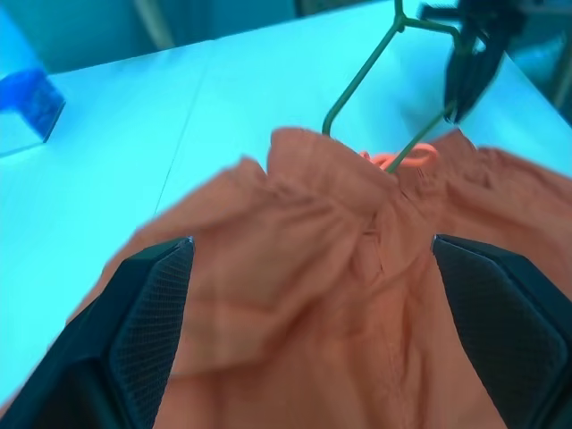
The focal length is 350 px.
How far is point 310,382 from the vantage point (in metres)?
0.19

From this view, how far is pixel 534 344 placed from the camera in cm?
6.5

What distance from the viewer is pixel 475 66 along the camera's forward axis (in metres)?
0.28

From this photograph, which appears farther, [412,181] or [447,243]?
[412,181]

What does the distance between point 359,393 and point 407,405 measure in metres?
0.02

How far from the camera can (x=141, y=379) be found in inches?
2.61

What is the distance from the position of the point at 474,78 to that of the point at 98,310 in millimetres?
315

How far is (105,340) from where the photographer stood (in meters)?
0.06

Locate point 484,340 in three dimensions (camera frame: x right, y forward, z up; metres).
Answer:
(0.045, 0.079, -0.028)

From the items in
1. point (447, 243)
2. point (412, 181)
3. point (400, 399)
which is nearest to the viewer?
point (447, 243)

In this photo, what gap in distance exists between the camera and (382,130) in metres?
0.33

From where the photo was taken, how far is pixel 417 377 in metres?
0.18

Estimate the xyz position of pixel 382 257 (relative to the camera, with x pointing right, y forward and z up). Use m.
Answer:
(0.061, 0.227, -0.026)

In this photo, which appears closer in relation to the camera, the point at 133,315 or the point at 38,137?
the point at 133,315

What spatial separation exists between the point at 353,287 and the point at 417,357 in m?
0.05

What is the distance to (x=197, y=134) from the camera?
1.402 feet

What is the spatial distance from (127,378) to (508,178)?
0.28 m

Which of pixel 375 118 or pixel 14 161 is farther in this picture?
pixel 14 161

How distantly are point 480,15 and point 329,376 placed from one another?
0.896ft

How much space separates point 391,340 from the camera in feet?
0.65

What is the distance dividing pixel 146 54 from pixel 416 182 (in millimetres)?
616

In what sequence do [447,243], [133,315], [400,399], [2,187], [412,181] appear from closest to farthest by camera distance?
1. [133,315]
2. [447,243]
3. [400,399]
4. [412,181]
5. [2,187]

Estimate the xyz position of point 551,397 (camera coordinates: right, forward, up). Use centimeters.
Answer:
(4.6, 6.1, -3.2)
